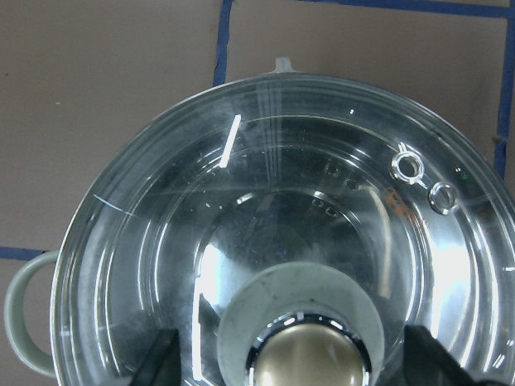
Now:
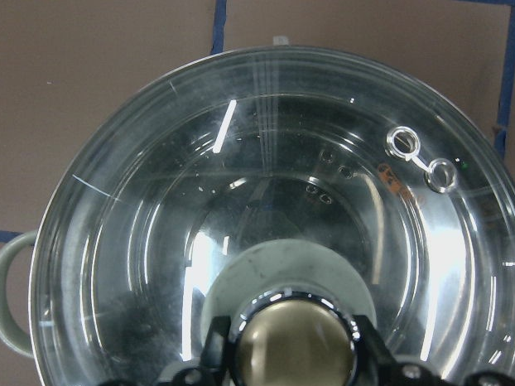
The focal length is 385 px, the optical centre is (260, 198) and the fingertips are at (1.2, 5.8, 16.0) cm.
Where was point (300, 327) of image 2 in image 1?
[313, 349]
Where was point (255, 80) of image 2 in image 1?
[259, 104]
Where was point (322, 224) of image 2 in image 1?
[328, 237]
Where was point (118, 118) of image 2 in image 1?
[134, 145]
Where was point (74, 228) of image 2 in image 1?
[89, 249]
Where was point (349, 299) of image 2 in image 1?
[358, 319]
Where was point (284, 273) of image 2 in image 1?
[296, 295]
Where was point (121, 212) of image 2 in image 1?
[131, 232]
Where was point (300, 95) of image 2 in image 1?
[304, 116]
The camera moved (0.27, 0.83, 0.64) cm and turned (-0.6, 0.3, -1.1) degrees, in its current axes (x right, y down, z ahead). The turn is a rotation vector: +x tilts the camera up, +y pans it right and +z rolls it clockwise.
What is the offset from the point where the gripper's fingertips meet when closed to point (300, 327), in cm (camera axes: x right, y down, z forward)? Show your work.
Match in image 1: (313, 349)
Lens distortion: small
Corrected for the turn = (313, 349) rotated by (0.6, -0.3, 1.1) degrees = (308, 345)
Shift in y = 345 - 327 = 18 px
Pixels from centre = 345 - 198 = 147 px
Depth = (focal length * move down - pixels from centre * move ahead) / shift = (385 * 0.83 - 147 * 0.64) / 18 = (319.55 - 94.08) / 18 = 225.47 / 18 = 12.5 cm
Right of the camera = (x - centre x) * depth / focal length = (300 - 260) * 12.5 / 385 = 1.3 cm
Down from the camera = (y - centre y) * depth / focal length = (327 - 198) * 12.5 / 385 = 4.2 cm
From the fingertips = (right, down, depth) - fingertips = (1.3, 4.2, 12.5) - (1.2, 5.8, 16.0) = (0.1, -1.6, -3.5) cm
If I closed now, would that point be between the fingertips? no
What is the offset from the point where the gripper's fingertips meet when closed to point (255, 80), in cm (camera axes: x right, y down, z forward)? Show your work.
Match in image 1: (259, 104)
Lens distortion: small
Corrected for the turn = (259, 104) rotated by (0.6, -0.3, 1.1) degrees = (259, 100)
Shift in y = 100 - 80 = 20 px
Pixels from centre = 100 - 198 = -98 px
Depth = (focal length * move down - pixels from centre * move ahead) / shift = (385 * 0.83 - (-98) * 0.64) / 20 = (319.55 - (-62.72)) / 20 = 382.27 / 20 = 19.1 cm
Right of the camera = (x - centre x) * depth / focal length = (255 - 260) * 19.1 / 385 = -0.2 cm
Down from the camera = (y - centre y) * depth / focal length = (80 - 198) * 19.1 / 385 = -5.9 cm
From the fingertips = (right, down, depth) - fingertips = (-0.2, -5.9, 19.1) - (1.2, 5.8, 16.0) = (-1.4, -11.7, 3.1) cm
If I closed now, would that point be between the fingertips? no
